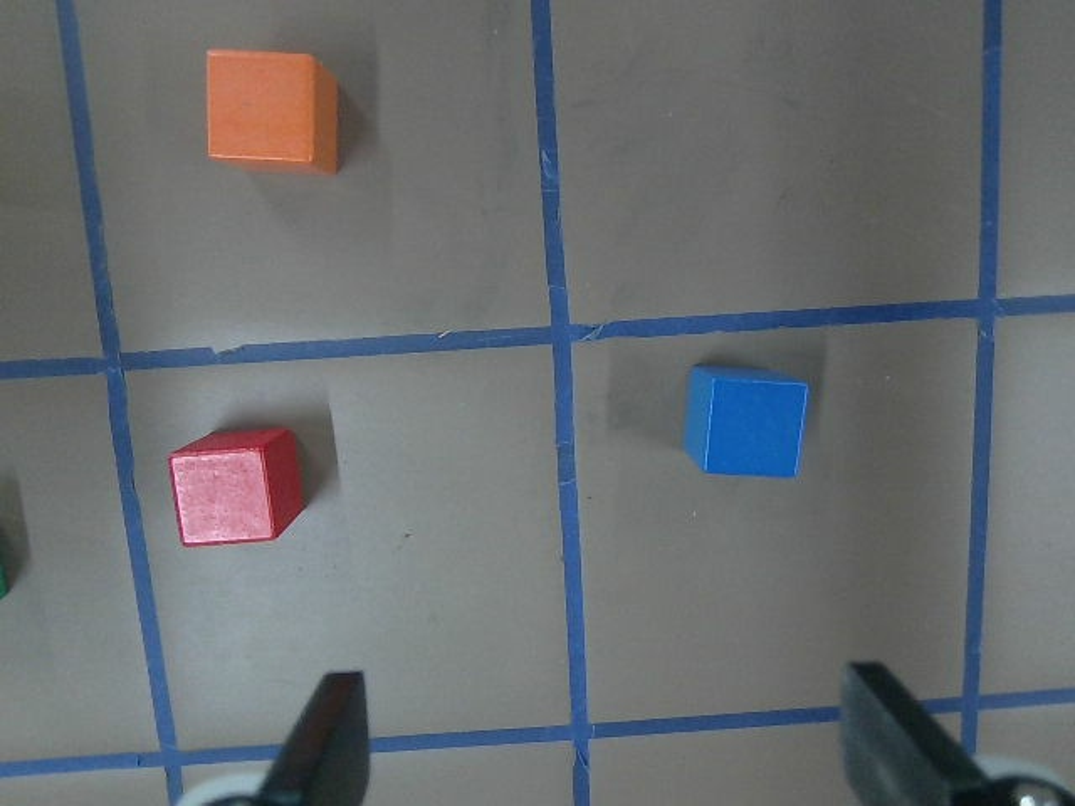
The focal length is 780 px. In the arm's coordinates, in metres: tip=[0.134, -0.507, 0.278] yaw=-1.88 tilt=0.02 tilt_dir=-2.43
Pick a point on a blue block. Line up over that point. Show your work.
Blue block: at (744, 412)
Spot straight below the gripper: (557, 456)
Gap right in the picture: about 0.091 m
Gap up in the picture: about 0.030 m
Picture right, in the arm's axes = (cos(yaw), sin(yaw)) = (cos(-1.88), sin(-1.88)) = (-0.304, -0.953)
Picture up, in the arm's axes = (-sin(yaw), cos(yaw)) = (0.953, -0.304)
Move = gap right * picture right + gap up * picture up = 0.091 * (-0.304, -0.953) + 0.030 * (0.953, -0.304) = (0.001, -0.096) m
Goal = tip + move = (0.134, -0.507) + (0.001, -0.096) = (0.135, -0.603) m
Length of the move = sqrt(0.001^2 + (-0.096)^2) = 0.096 m
Lined up before the move (within 0.02 m)? 0.096 >= 0.02, so no
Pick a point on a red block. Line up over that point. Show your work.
Red block: at (237, 482)
Spot straight below the gripper: (557, 456)
Gap right in the picture: about -0.160 m
Gap up in the picture: about -0.002 m
Picture right, in the arm's axes = (cos(yaw), sin(yaw)) = (cos(-1.88), sin(-1.88)) = (-0.304, -0.953)
Picture up, in the arm's axes = (-sin(yaw), cos(yaw)) = (0.953, -0.304)
Move = gap right * picture right + gap up * picture up = -0.160 * (-0.304, -0.953) + (-0.002) * (0.953, -0.304) = (0.047, 0.153) m
Goal = tip + move = (0.134, -0.507) + (0.047, 0.153) = (0.181, -0.354) m
Length of the move = sqrt(0.047^2 + 0.153^2) = 0.160 m
Lined up before the move (within 0.02 m)? 0.160 >= 0.02, so no
